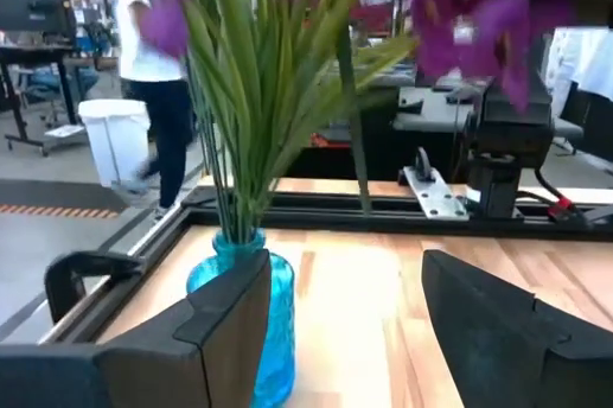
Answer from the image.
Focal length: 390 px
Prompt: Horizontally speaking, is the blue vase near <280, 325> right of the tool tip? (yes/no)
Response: No

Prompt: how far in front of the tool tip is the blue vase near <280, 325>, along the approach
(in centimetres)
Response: 8.3 cm

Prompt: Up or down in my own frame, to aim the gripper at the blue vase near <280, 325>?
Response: Down

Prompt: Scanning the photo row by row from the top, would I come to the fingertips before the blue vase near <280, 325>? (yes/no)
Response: Yes

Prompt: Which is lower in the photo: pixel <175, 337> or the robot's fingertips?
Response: Pixel <175, 337>

